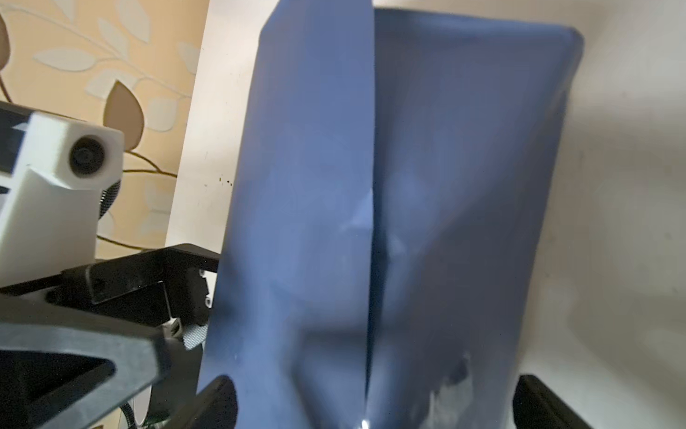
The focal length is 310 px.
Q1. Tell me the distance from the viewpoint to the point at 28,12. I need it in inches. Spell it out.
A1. twenty inches

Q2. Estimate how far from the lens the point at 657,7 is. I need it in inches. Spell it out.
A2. four inches

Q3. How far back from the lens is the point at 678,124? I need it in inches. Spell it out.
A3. four inches

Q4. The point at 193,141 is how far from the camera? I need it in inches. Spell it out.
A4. twenty-one inches

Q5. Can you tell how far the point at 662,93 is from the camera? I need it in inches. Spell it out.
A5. four inches

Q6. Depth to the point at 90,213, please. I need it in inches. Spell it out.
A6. eight inches

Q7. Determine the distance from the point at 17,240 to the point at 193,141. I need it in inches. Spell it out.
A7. sixteen inches

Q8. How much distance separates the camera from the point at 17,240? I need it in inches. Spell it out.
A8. seven inches

